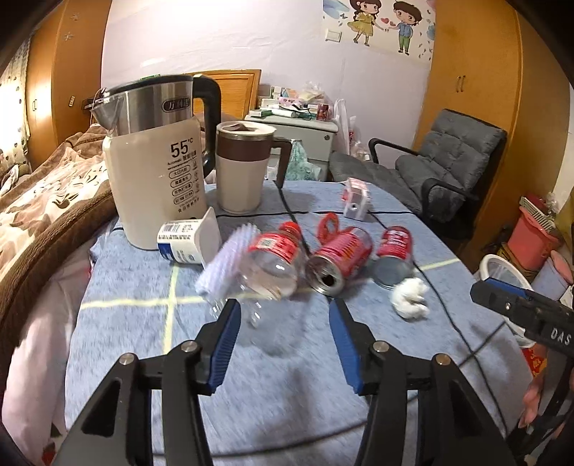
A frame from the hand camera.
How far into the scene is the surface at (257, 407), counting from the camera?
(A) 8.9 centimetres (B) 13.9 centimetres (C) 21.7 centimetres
(B) 13.9 centimetres
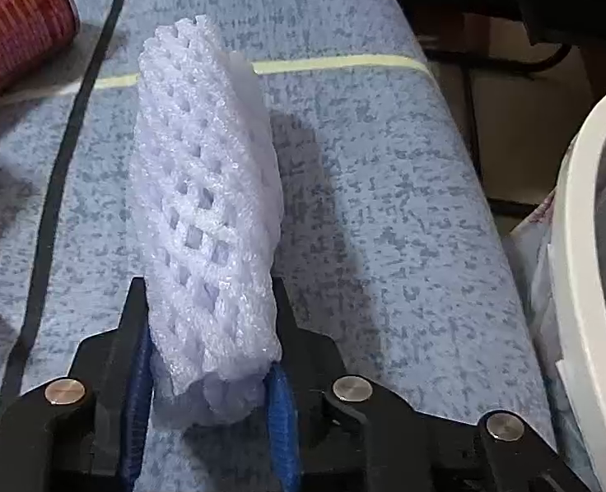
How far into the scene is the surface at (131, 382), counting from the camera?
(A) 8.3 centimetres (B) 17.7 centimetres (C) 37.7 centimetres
(A) 8.3 centimetres
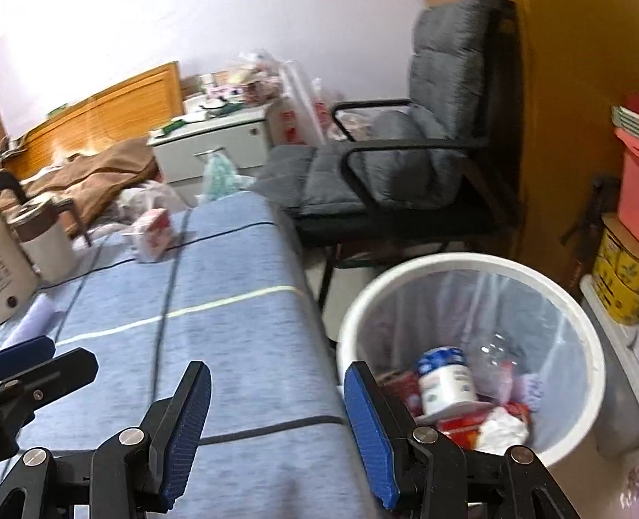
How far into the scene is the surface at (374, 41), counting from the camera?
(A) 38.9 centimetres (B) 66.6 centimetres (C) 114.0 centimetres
(C) 114.0 centimetres
